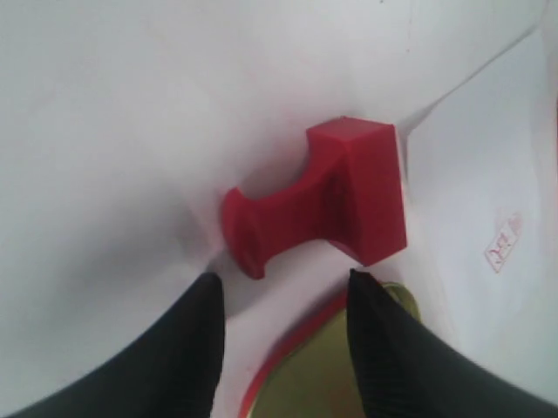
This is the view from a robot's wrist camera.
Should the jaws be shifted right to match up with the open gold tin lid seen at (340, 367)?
Yes
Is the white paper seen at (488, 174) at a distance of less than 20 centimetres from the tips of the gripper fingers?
Yes
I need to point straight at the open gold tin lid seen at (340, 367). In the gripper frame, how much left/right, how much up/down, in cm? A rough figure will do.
right by 2, down by 5
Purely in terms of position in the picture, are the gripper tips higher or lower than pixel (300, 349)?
Higher
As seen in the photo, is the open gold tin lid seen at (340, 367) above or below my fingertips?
Below
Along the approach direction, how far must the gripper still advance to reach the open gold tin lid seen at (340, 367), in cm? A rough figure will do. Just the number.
3
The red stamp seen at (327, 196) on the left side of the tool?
No
